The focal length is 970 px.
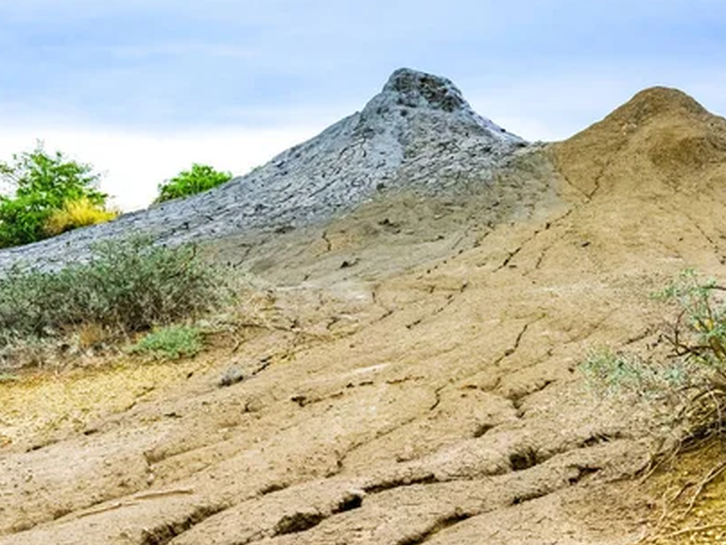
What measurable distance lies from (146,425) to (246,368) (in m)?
1.23

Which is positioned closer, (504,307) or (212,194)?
(504,307)

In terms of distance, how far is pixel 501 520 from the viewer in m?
3.46

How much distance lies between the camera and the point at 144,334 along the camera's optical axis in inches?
325

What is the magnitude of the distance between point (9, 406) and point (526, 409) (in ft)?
12.3

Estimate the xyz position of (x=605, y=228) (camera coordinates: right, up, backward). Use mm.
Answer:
(2394, 434, -9428)

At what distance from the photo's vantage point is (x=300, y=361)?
6.46m

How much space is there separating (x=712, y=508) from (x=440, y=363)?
105 inches

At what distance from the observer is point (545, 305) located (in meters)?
6.86

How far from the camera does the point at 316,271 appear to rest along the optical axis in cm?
976

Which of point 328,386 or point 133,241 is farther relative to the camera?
point 133,241

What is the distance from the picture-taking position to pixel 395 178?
12.6 metres

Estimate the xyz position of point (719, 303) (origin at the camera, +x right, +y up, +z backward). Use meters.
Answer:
(1.58, -0.14, -4.19)

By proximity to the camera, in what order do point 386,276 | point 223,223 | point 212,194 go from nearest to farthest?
point 386,276
point 223,223
point 212,194

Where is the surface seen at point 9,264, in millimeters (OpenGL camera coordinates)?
(-4578, 107, -12892)

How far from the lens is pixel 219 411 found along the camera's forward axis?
547 cm

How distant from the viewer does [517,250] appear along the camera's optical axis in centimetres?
926

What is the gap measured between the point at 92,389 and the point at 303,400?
81.8 inches

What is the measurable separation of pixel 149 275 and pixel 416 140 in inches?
247

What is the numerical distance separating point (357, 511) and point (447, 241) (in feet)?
21.4

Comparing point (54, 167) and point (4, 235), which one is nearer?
point (4, 235)

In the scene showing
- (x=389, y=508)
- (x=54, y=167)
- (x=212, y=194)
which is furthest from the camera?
(x=54, y=167)

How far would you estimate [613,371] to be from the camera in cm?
364
